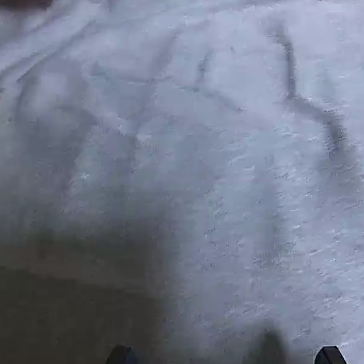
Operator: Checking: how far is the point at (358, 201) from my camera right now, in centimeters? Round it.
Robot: Looking through the camera, the point at (358, 201) is about 18 cm away.
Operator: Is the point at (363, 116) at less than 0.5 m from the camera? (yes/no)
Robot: yes
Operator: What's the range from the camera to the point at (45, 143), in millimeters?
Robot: The z-distance from the camera to the point at (45, 143) is 229 mm.
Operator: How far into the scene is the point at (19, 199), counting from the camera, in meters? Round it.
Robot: From the viewpoint of this photo, the point at (19, 199) is 0.20 m away.
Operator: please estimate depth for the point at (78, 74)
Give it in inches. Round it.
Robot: In camera coordinates, the point at (78, 74) has a depth of 11 in.
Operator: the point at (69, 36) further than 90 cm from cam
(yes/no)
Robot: no
